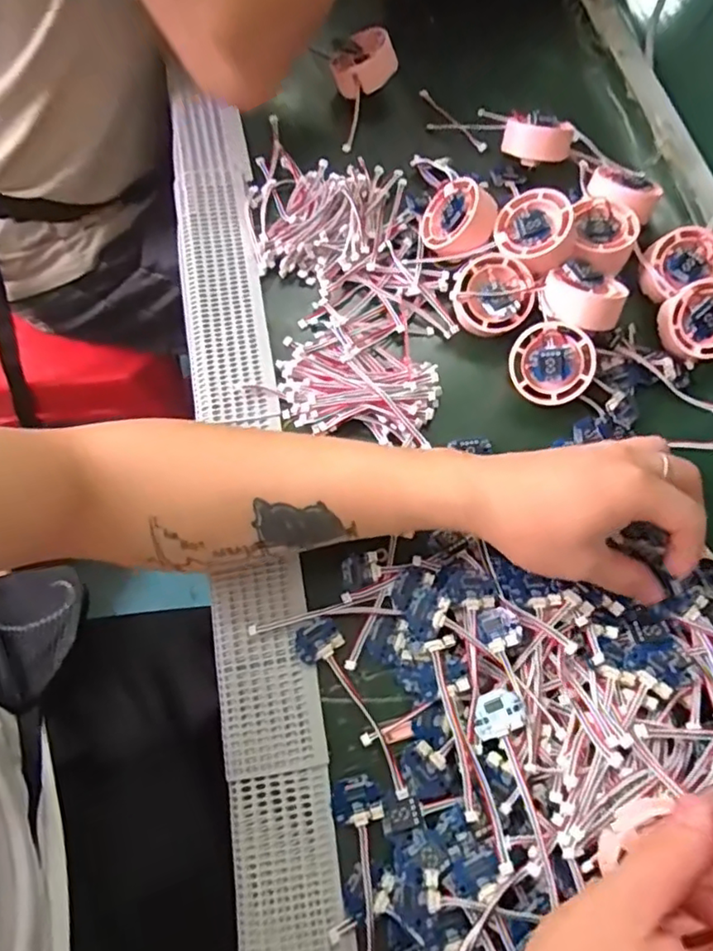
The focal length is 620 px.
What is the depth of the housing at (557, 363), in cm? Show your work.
Edges: (507, 363), (597, 363)
Real span ≈ 6.0 cm
Span in the image = 597 − 507 = 90 px
Distance = focal length × real span / span in the image = 620 × 6.0 / 90 = 41.3 cm
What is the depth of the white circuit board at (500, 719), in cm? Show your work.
Edges: (500, 688), (500, 739)
Real span ≈ 2.7 cm
Span in the image = 739 − 688 = 51 px
Distance = focal length × real span / span in the image = 620 × 2.7 / 51 = 32.8 cm
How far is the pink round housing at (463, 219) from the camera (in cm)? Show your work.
Edges: (458, 177), (458, 260)
Real span ≈ 6.2 cm
Span in the image = 260 − 177 = 83 px
Distance = focal length × real span / span in the image = 620 × 6.2 / 83 = 46.3 cm
